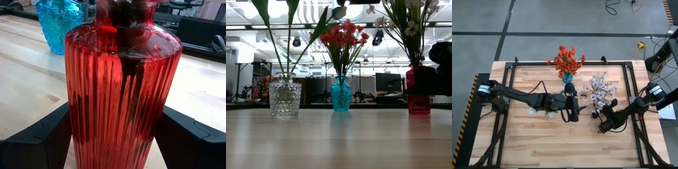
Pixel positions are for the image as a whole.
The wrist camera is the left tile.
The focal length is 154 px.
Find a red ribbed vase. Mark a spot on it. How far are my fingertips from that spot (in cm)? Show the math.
Where the fingertips would meet: at (115, 108), depth ~ 10.9 cm
Red ribbed vase: at (123, 94), depth ~ 6.2 cm
Forward = object depth - fingertip depth = 6.2 - 10.9 = -4.7 cm
Right of the fingertips ~ -0.2 cm
Down from the fingertips ~ -1.4 cm
Straight-line distance = sqrt(forward**2 + right**2 + down**2) = sqrt((-4.7)**2 + (-0.2)**2 + (-1.4)**2) = 4.9 cm
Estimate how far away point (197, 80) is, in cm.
25.9
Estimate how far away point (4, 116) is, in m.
0.174
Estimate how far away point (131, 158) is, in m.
0.084
